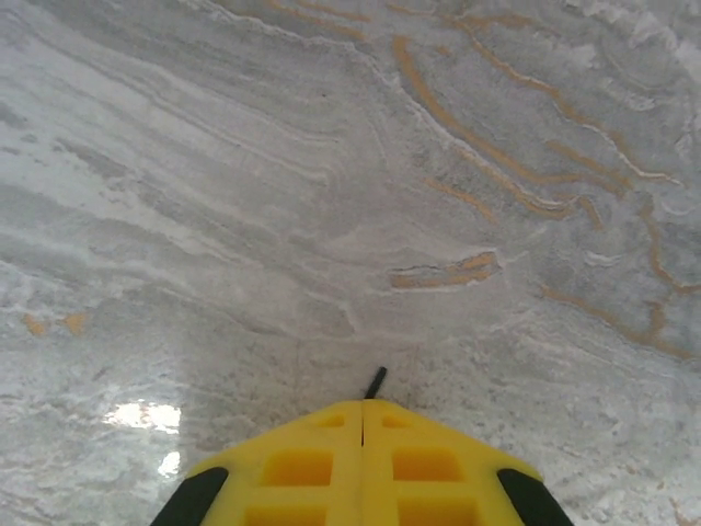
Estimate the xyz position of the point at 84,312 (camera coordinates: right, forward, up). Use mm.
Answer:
(-55, 86, -10)

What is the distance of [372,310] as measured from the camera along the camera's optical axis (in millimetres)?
92

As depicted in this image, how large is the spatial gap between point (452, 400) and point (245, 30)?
0.089 meters

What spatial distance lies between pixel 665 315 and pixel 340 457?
0.084 m

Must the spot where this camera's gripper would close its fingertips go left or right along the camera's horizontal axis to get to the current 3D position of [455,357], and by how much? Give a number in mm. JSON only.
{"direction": "right", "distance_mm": 21}

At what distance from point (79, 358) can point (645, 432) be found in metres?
0.129

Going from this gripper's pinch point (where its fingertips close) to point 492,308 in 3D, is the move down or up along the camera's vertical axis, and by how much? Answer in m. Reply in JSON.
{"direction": "up", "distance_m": 0.025}

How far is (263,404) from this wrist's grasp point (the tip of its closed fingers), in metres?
0.022

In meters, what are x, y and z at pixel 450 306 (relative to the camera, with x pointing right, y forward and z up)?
(0.021, 0.094, -0.009)

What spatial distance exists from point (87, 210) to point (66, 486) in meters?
0.057

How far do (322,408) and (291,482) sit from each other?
2.1 cm

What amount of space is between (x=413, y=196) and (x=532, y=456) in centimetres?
6.6

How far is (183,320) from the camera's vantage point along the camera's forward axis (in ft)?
0.289

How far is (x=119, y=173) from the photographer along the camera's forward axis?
0.084 meters

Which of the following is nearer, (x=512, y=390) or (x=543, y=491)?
(x=543, y=491)

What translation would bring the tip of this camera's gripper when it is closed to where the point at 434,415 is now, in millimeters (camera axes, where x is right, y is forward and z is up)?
(16, 3, 1)

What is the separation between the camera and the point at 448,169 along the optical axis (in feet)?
0.300

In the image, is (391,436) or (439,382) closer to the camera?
(391,436)

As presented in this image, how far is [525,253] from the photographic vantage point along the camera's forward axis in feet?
0.312

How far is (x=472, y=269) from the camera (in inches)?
3.70

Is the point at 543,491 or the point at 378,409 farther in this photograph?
the point at 378,409

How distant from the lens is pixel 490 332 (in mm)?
96

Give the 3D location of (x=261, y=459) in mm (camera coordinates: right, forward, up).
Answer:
(-15, 67, -31)

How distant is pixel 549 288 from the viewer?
0.096m

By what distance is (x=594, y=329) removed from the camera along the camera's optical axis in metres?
0.098
